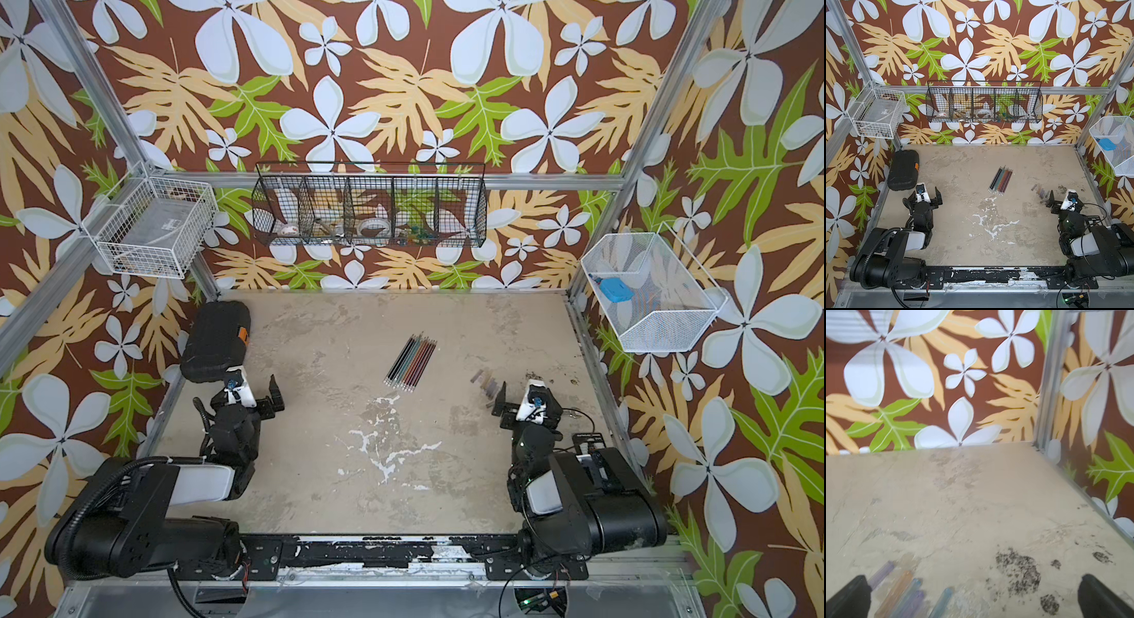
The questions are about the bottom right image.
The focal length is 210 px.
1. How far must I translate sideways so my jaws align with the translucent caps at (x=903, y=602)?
left by 2.7 in
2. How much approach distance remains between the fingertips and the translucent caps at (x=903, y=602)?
2.7 in
